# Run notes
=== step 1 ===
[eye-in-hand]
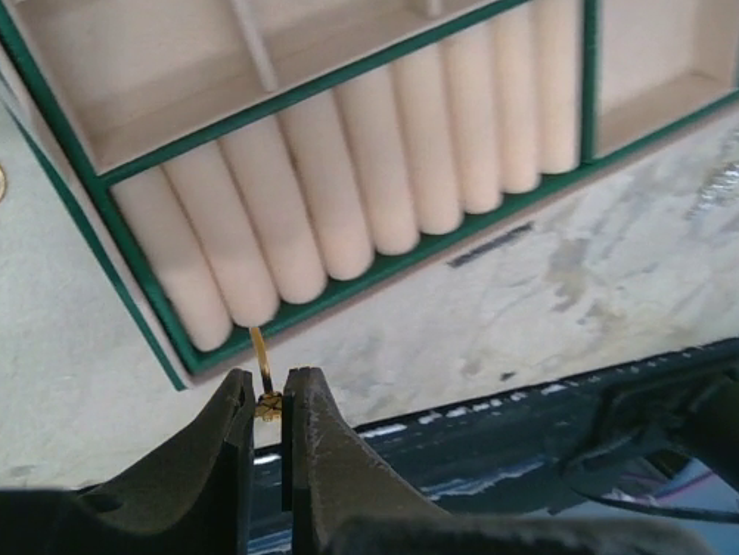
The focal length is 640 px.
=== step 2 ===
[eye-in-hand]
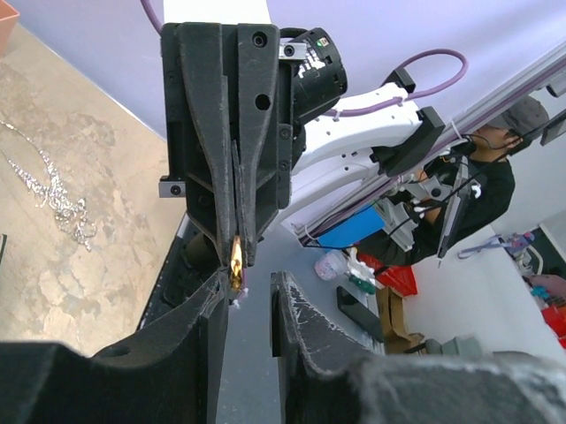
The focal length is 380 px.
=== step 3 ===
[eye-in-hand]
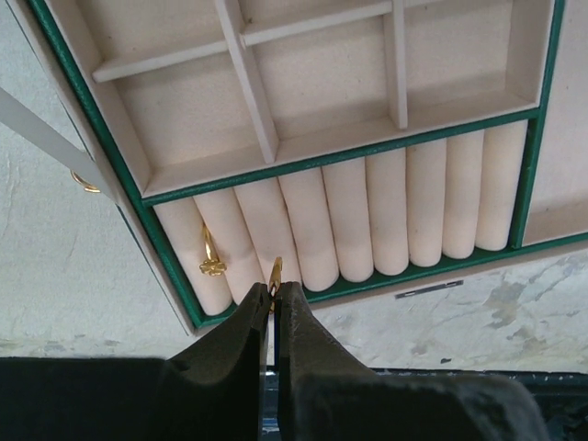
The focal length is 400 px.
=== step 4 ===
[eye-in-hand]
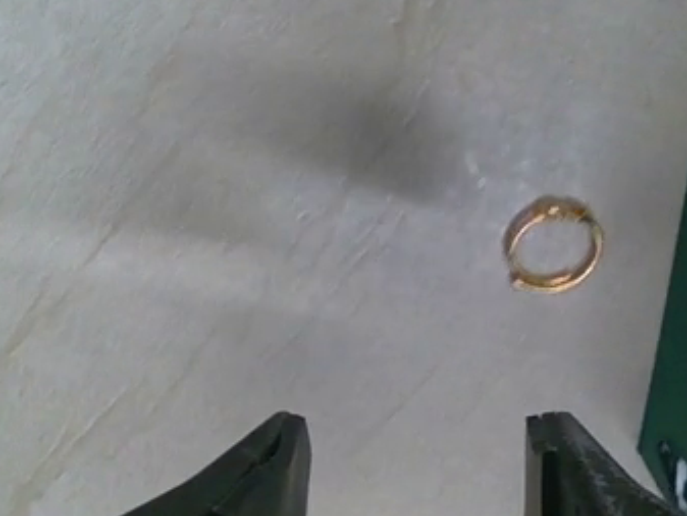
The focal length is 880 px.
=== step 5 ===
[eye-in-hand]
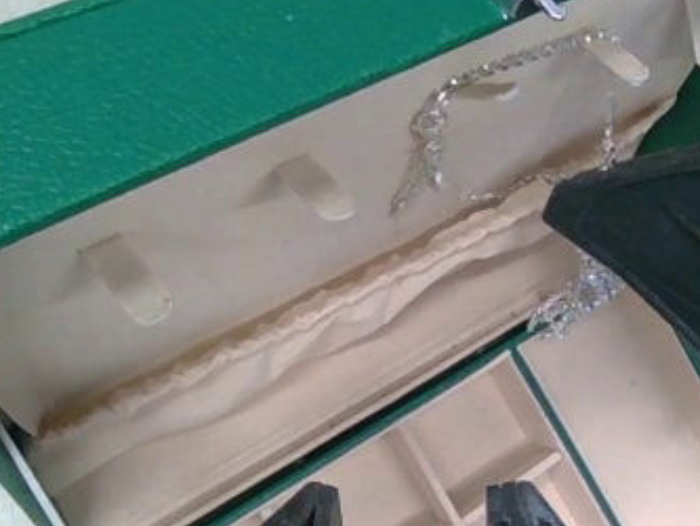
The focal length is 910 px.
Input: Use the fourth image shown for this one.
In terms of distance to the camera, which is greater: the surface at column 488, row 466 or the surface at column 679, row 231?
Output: the surface at column 488, row 466
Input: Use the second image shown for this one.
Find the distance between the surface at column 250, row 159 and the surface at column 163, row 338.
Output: Straight line: 105 mm.
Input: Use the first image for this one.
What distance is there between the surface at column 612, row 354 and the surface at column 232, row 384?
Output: 332 mm
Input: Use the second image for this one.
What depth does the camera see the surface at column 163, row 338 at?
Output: 79 mm from the camera.
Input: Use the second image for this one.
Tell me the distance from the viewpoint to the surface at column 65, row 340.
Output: The camera is 419 mm from the surface at column 65, row 340.
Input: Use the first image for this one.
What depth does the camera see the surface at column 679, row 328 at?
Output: About 426 mm from the camera.
